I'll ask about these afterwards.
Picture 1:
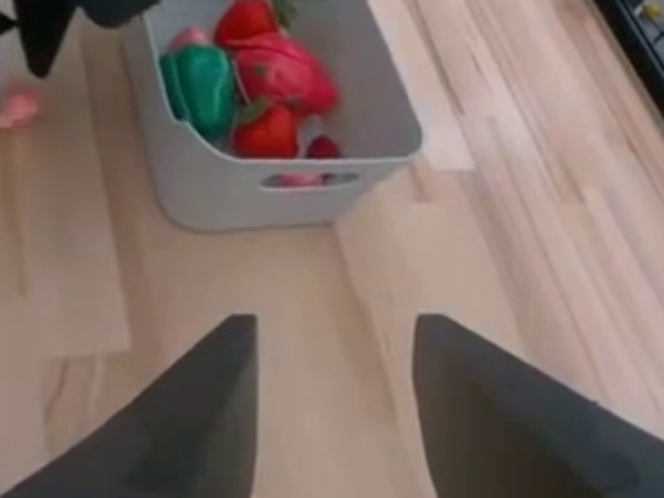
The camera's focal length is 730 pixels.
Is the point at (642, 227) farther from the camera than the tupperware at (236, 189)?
Yep.
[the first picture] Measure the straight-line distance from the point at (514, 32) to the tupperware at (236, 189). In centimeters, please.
From the point at (514, 32) to the tupperware at (236, 189) it is 38.8 cm.
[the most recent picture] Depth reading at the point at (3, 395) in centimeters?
The point at (3, 395) is at a depth of 32.0 cm.
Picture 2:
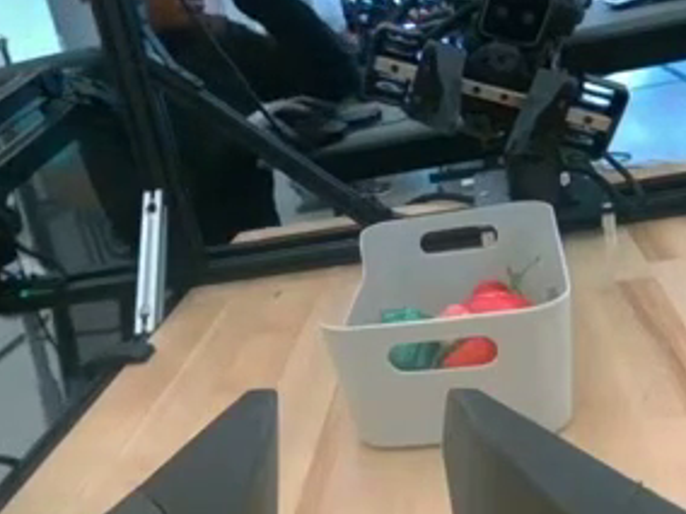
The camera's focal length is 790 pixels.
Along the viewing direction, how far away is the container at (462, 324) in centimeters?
As far as I can tell, the container at (462, 324) is 40.5 cm from the camera.
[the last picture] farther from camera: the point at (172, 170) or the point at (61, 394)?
Of the point at (172, 170) and the point at (61, 394), the more remote from the camera is the point at (172, 170).
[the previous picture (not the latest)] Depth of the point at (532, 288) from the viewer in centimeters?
The distance between the lens and the point at (532, 288) is 50.6 cm.
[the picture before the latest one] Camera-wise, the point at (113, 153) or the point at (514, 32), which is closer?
Comparing the point at (113, 153) and the point at (514, 32), the smaller distance from the camera belongs to the point at (113, 153).
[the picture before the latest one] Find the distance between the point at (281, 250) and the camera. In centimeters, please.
In camera coordinates, the point at (281, 250) has a depth of 42.7 cm.
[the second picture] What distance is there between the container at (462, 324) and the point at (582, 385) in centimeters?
The direct distance between the container at (462, 324) and the point at (582, 385) works out to 12.0 cm.
